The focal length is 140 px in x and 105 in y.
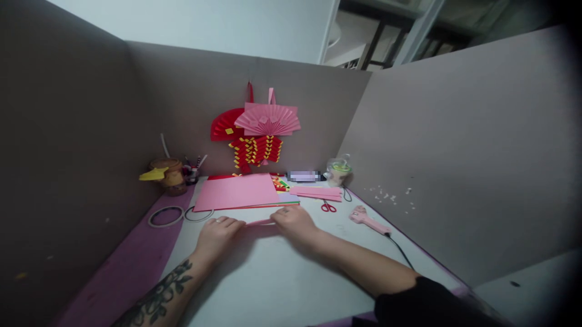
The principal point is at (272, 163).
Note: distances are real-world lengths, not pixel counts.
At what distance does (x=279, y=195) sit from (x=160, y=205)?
41.2 cm

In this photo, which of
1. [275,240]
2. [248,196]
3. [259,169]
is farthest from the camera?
[259,169]

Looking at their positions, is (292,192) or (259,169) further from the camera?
(259,169)

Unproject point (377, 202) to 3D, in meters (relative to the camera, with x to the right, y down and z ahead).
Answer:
(0.384, 0.191, 0.522)

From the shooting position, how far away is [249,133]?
547mm

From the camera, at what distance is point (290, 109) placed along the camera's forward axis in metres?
0.550

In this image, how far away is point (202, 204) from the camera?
49.4 cm

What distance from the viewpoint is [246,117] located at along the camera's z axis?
0.501 metres

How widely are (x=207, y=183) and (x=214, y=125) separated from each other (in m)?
0.318

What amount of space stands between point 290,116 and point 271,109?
0.088 meters

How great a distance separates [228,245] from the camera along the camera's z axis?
0.991 feet

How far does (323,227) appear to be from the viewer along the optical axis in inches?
17.40

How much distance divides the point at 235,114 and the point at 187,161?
0.350 m

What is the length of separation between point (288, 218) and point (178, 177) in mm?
429

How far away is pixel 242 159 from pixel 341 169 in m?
0.437

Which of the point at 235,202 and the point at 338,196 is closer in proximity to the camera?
the point at 235,202

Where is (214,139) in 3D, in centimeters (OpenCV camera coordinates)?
(-21.2, -11.6, 52.4)

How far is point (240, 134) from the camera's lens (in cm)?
54.4

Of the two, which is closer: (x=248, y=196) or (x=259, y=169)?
(x=248, y=196)

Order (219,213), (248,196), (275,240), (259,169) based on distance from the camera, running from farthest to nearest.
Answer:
(259,169)
(248,196)
(219,213)
(275,240)

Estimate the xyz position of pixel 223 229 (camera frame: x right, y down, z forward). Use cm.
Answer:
(-10.3, 18.6, 30.2)

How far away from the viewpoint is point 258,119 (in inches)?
20.63

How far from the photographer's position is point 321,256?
0.950 ft
